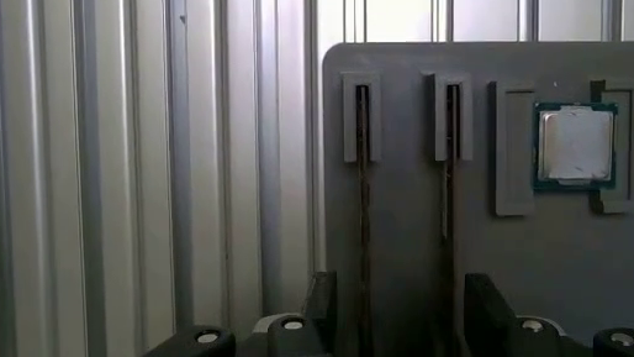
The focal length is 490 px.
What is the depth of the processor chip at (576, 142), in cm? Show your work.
True span ≈ 3.6 cm
Edge pixels: (576, 104), (576, 189)
Apparent span = 189 − 104 = 85 px
Distance = focal length × true span ÷ apparent span = 490 × 3.6 ÷ 85 = 20.8 cm
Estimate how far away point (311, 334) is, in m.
0.103
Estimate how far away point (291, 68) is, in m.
0.218
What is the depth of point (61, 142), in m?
0.217
